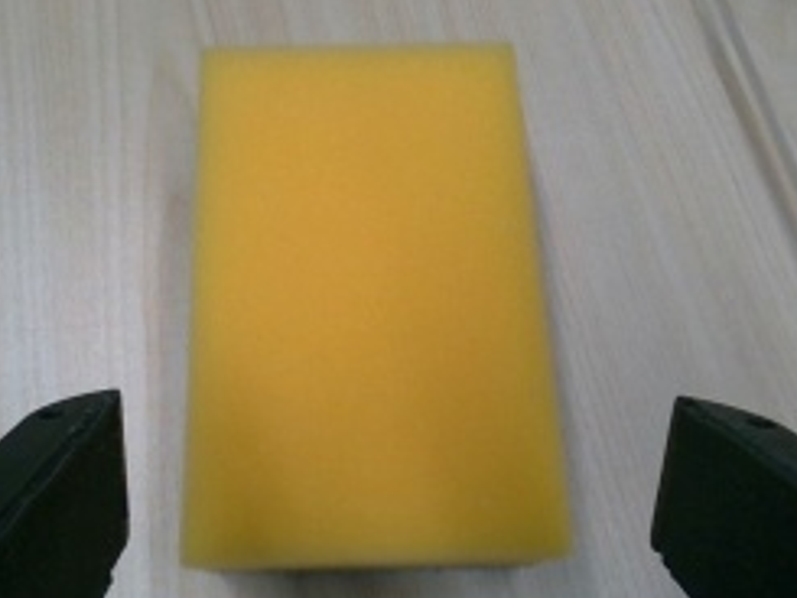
To grasp the sponge, the gripper must open about seven centimetres.
